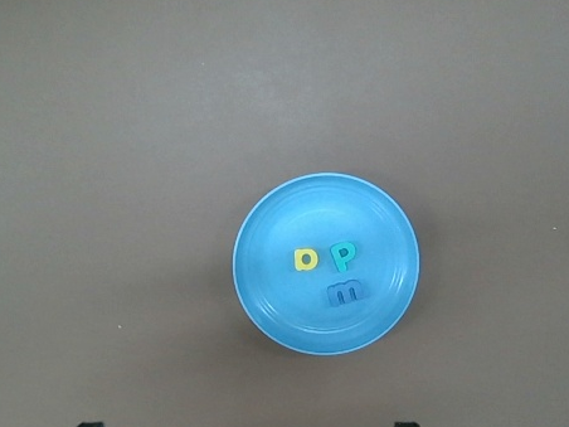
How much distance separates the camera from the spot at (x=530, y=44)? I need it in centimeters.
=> That's 51.7 cm.
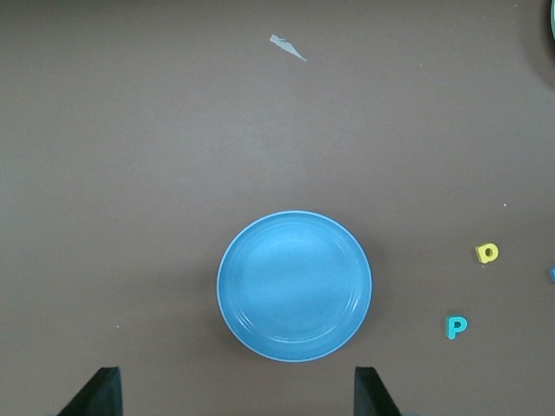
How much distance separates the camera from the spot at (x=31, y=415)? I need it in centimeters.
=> That's 51.7 cm.
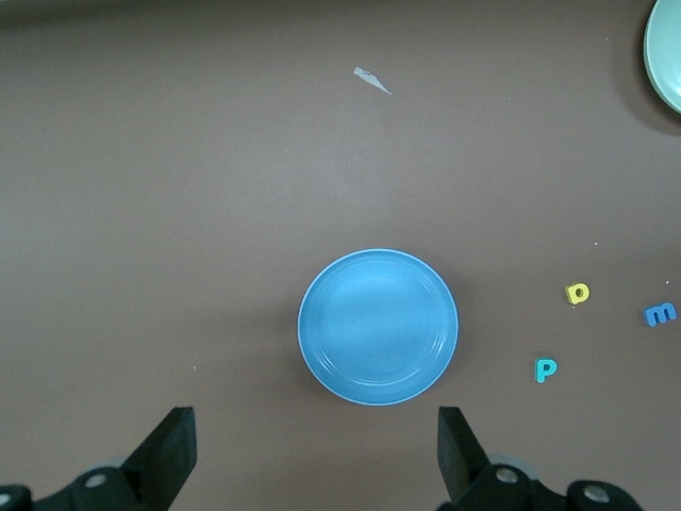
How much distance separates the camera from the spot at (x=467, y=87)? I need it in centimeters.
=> That's 50.7 cm.
